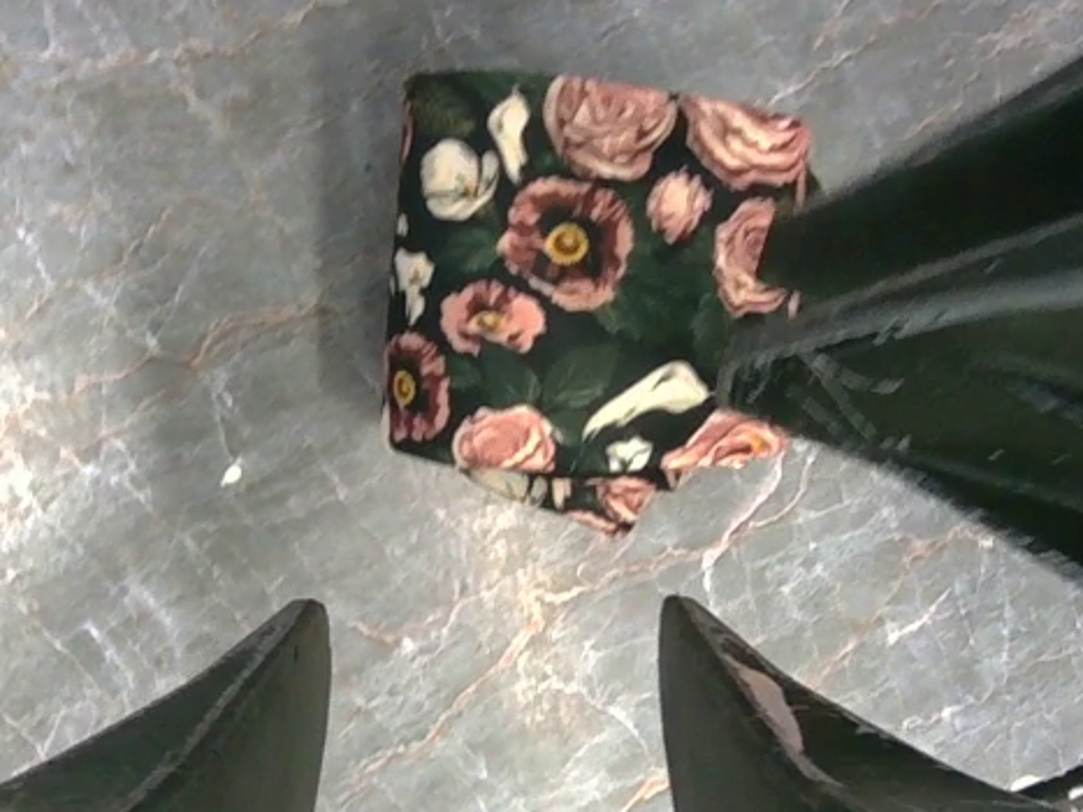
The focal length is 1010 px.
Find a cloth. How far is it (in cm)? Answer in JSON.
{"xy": [592, 193], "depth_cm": 17.1}
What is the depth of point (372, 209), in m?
0.216
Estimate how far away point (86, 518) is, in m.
0.212
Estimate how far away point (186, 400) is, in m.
0.213
